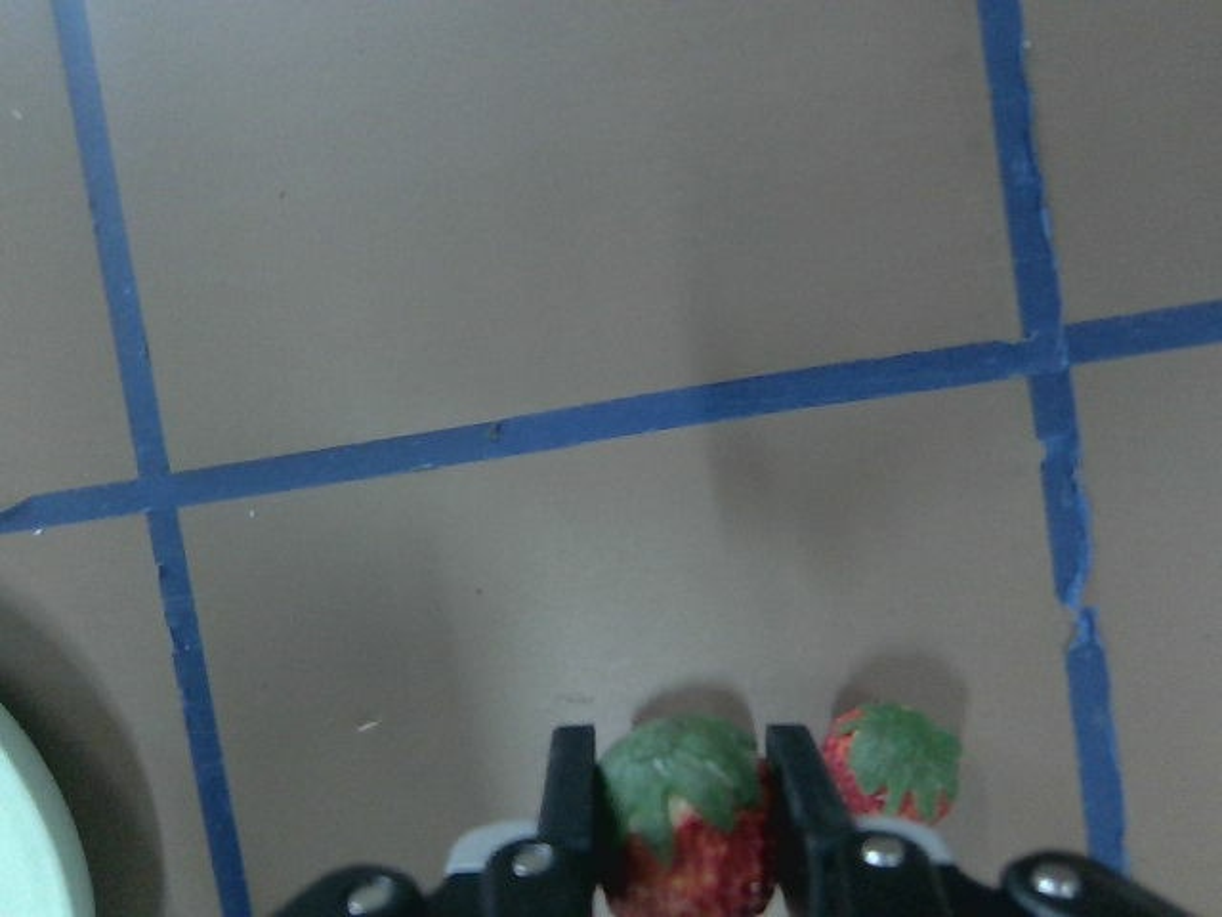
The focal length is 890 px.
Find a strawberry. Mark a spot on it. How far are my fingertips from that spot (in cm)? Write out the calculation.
Where the fingertips would meet: at (681, 780), depth: about 16.0 cm
Strawberry: at (684, 778), depth: about 13.7 cm
Forward = object depth - fingertip depth = 13.7 - 16.0 = -2.3 cm
Right of the fingertips: about -0.1 cm
Down from the fingertips: about -0.9 cm
Total distance = sqrt(forward^2 + right^2 + down^2) = sqrt((-2.3)^2 + (-0.1)^2 + (-0.9)^2) = 2.5 cm
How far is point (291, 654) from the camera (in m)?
0.25
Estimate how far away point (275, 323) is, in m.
0.24
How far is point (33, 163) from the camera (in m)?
0.25
